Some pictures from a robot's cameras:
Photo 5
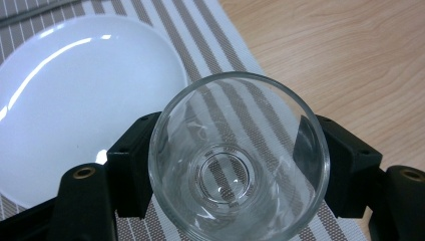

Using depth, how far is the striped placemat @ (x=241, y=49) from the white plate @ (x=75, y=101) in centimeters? 18.2 cm
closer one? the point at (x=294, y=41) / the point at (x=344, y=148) the point at (x=344, y=148)
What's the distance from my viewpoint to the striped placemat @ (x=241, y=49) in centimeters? 23.9 cm
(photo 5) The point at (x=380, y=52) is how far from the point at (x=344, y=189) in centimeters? 22.8 cm
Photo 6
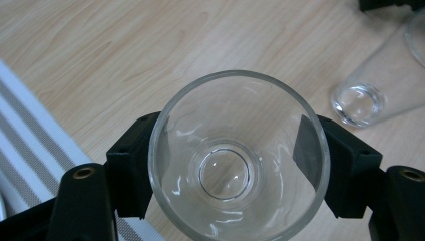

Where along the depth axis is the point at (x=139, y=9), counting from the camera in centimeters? 29.5 cm
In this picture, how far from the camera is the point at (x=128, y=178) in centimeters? 7.2 cm
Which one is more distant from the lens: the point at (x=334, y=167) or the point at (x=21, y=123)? the point at (x=21, y=123)
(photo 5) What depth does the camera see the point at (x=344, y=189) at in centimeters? 7.4 cm
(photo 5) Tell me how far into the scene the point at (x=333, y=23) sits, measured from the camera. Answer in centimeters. 24.5 cm
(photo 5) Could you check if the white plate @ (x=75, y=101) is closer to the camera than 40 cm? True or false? true
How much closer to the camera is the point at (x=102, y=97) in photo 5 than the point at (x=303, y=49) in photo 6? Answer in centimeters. 5.0 cm
